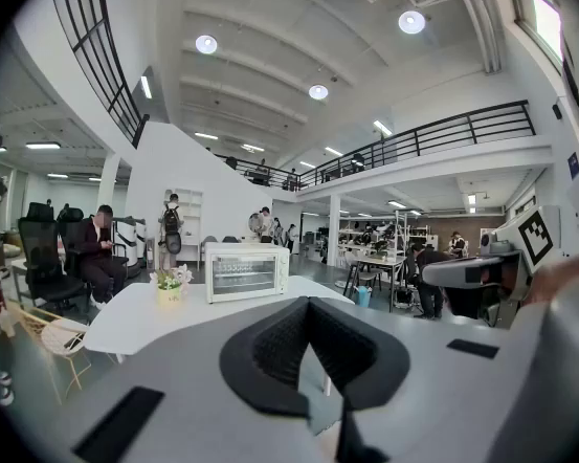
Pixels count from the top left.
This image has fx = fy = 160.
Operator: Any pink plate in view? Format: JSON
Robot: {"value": false}
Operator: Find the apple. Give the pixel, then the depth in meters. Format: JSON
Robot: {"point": null, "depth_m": null}
Operator: Find the distance between the point at (340,125) and the point at (213,277). Report lengths in meters. Format: JSON
Robot: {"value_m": 5.91}
Operator: distance from camera to the point at (212,94) in meters? Format: JSON
Robot: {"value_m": 4.22}
